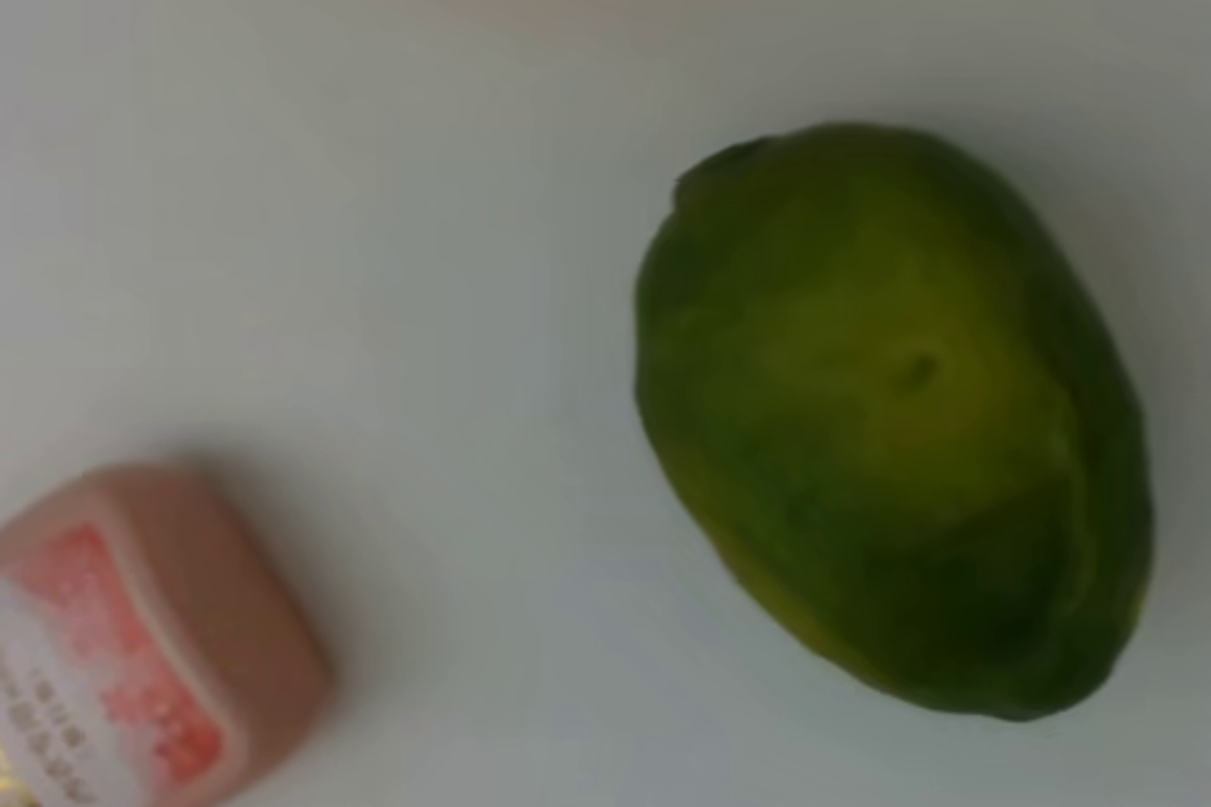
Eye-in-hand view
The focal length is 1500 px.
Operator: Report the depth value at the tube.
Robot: The distance between the lens and the tube is 9.1 inches.
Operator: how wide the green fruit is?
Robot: Measured across, the green fruit comes to 2.3 inches.
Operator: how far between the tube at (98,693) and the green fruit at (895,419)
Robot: The tube and the green fruit are 5.2 inches apart.
